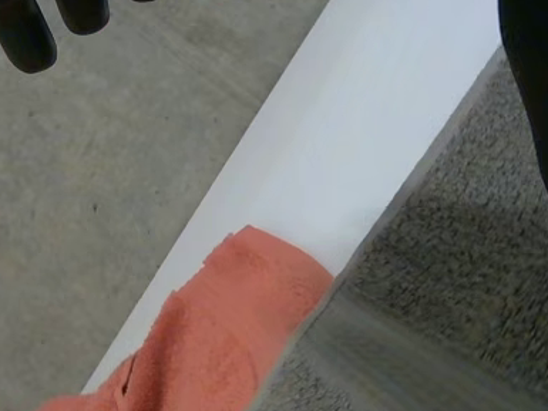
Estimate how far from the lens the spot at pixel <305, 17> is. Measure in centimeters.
69.5
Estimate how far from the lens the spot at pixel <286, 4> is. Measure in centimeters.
68.5
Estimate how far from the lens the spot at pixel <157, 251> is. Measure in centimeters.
65.0
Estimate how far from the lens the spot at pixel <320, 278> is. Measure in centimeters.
31.5
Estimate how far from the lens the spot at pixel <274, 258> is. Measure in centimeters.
36.8
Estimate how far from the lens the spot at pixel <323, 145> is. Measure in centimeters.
43.0
